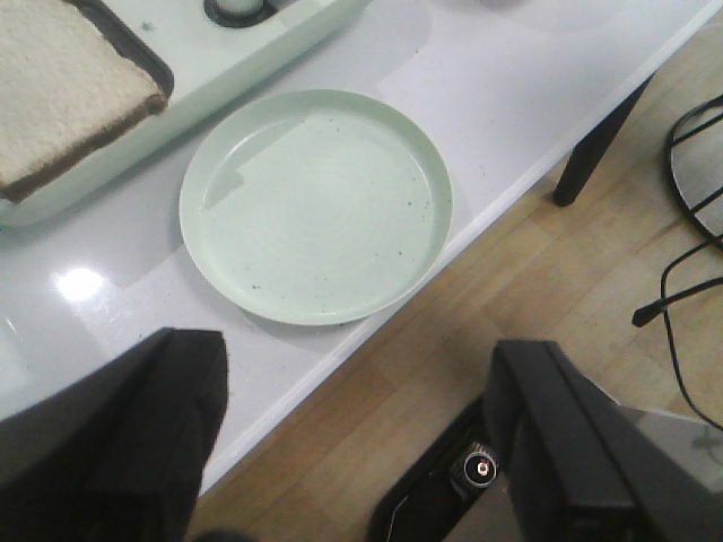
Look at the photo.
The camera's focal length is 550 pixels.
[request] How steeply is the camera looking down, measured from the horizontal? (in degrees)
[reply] 69
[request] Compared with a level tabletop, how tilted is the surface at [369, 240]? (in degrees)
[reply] 2
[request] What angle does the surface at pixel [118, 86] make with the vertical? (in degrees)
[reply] 85
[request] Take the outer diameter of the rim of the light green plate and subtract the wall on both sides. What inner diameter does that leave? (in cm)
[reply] 17
